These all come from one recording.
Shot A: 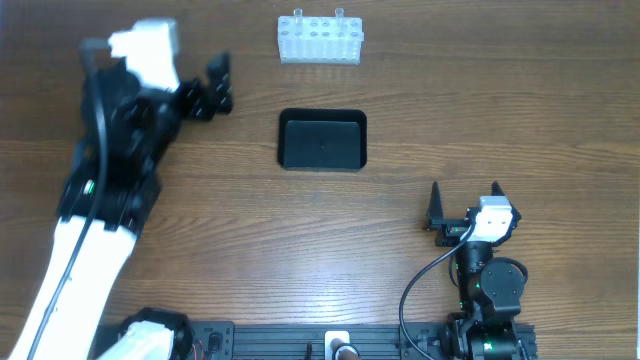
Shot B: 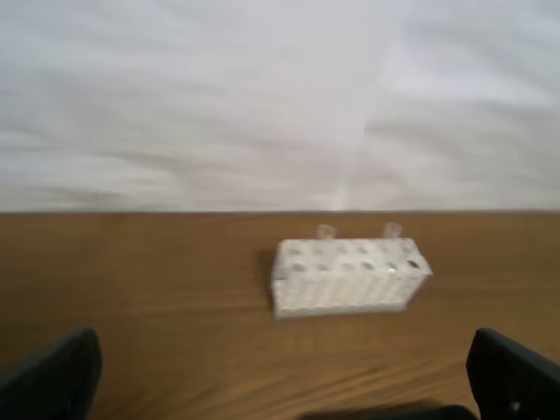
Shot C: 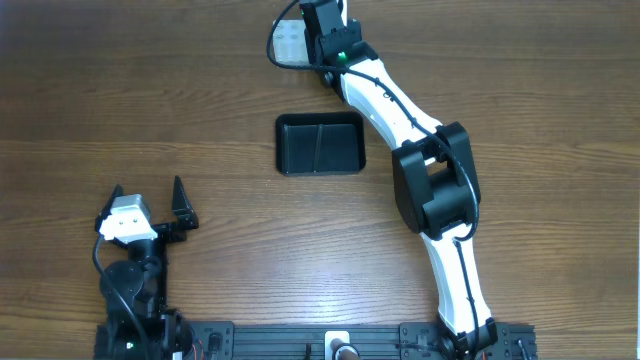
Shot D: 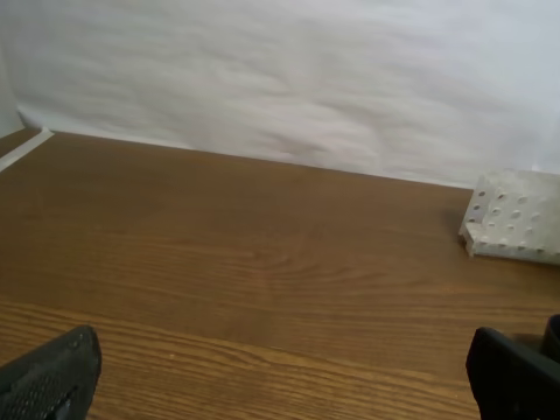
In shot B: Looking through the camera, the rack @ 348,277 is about 44.2 cm away.
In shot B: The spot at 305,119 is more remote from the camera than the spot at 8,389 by 42.9 cm.
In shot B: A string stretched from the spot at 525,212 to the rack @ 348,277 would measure 49.0 cm.
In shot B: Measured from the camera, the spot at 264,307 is 48.9 cm away.
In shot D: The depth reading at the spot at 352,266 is 41.4 cm.
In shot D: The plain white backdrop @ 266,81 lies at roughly 58.2 cm from the camera.
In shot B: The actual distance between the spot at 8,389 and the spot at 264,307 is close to 43.1 cm.
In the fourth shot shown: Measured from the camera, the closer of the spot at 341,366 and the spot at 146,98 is the spot at 341,366.
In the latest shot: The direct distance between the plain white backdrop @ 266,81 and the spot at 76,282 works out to 38.9 cm.
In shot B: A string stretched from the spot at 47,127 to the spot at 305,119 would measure 31.4 cm.
